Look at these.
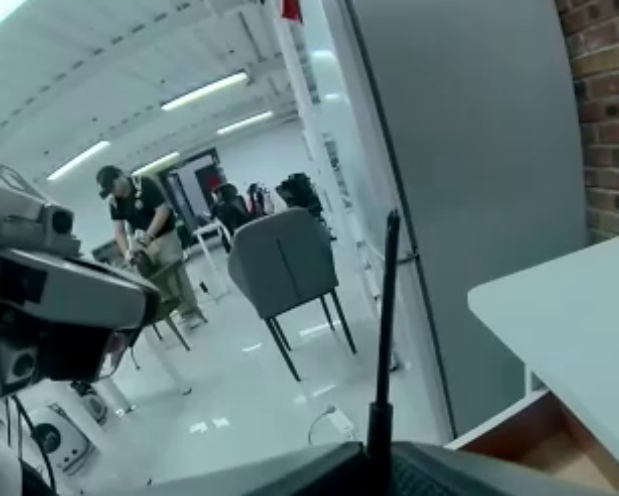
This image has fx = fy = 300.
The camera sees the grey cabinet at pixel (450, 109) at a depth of 0.56 m.
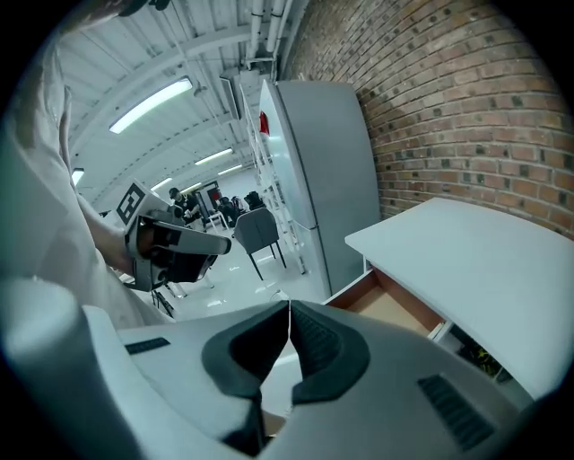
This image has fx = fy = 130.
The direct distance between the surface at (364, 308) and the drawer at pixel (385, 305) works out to 0.08 m.
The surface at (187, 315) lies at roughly 1.27 m from the camera.
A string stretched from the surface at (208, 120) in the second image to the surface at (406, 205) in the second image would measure 3.79 m.
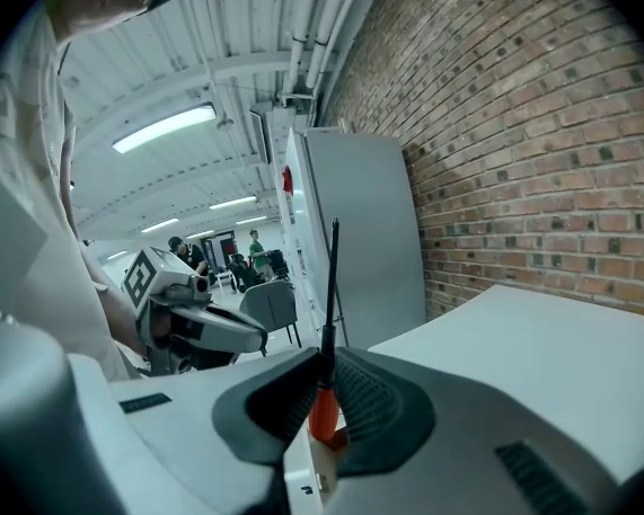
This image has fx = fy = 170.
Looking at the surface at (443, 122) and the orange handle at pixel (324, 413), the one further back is the surface at (443, 122).
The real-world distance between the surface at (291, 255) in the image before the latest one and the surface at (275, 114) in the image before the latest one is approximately 1.67 m.
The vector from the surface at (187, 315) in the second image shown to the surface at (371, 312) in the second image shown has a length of 1.87 m.
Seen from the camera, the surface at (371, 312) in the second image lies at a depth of 0.41 m.
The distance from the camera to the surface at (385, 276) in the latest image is 0.78 m.
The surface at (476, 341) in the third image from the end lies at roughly 0.69 m from the camera.
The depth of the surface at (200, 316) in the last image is 0.15 m.
